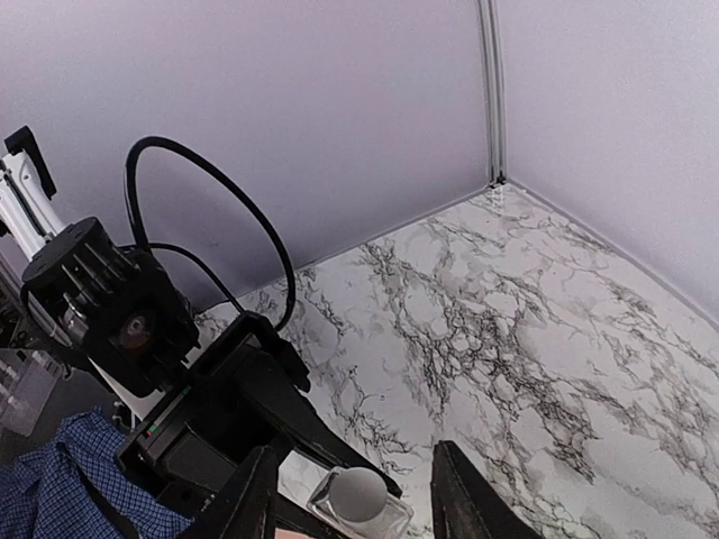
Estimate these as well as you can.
Quick one: how much further out is the spot at x=367, y=436 than the spot at x=69, y=239? (Unit: mm) -> 259
How far does the camera sit from the spot at x=230, y=514? (Unit: mm) -> 61
Where along the depth axis is the spot at x=535, y=87, counting from the camera? (Unit: mm) -> 627
Can you tell me which is farther away, the spot at x=81, y=382 or the spot at x=673, y=118? -> spot at x=81, y=382
I want to know how far the spot at x=413, y=135 is from the camera. (Unit: mm) -> 729
Estimate the true distance between the spot at x=413, y=135 and the spot at x=673, y=118. (Unit: mm) -> 480
The spot at x=69, y=239 and the spot at x=535, y=87: distance? (Unit: mm) -> 756
